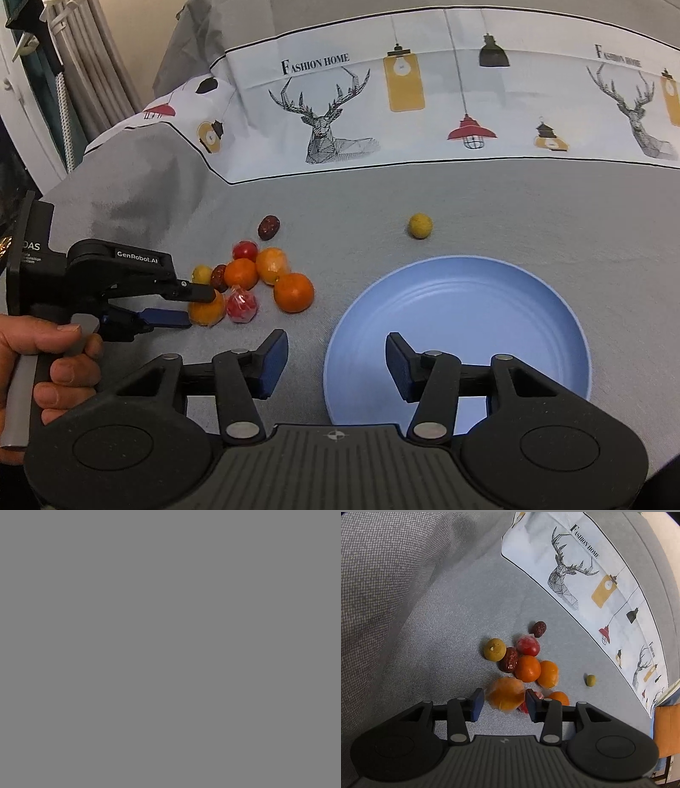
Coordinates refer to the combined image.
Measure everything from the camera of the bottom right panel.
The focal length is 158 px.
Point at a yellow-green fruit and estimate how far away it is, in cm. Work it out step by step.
Location: (494, 650)
Edge pixels: (491, 661), (498, 638)
Span in the image = sqrt((498 - 491)^2 + (661 - 638)^2) = 24 px
True span: about 2.8 cm
Depth = focal length * true span / span in the image = 158 * 2.8 / 24 = 18.4 cm
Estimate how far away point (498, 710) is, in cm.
17.9
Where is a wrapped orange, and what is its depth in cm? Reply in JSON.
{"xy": [506, 695], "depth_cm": 15.5}
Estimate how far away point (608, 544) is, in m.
0.32
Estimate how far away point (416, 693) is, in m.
0.13
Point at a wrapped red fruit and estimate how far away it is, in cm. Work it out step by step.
Location: (528, 645)
Edge pixels: (515, 643), (540, 646)
Span in the image = sqrt((540 - 515)^2 + (646 - 643)^2) = 25 px
True span: about 3.5 cm
Depth = focal length * true span / span in the image = 158 * 3.5 / 25 = 22.1 cm
